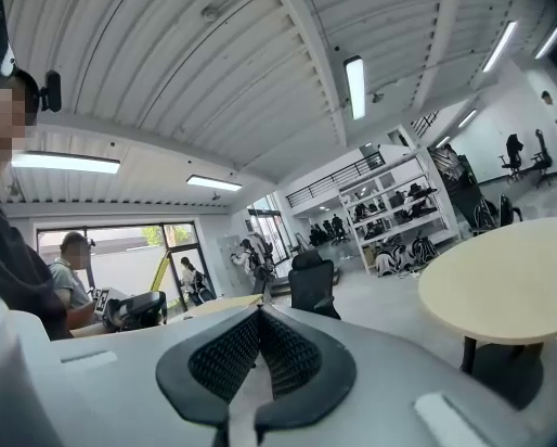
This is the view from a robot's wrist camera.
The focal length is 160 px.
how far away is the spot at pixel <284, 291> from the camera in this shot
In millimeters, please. It's 3891 mm away.
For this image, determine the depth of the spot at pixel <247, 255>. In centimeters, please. Approximately 361.5 cm.
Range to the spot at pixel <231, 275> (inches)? Somewhere near 145.6 in.
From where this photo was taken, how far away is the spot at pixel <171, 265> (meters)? 3.185 m, roughly.
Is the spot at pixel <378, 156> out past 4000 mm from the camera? Yes
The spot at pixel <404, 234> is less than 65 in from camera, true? No
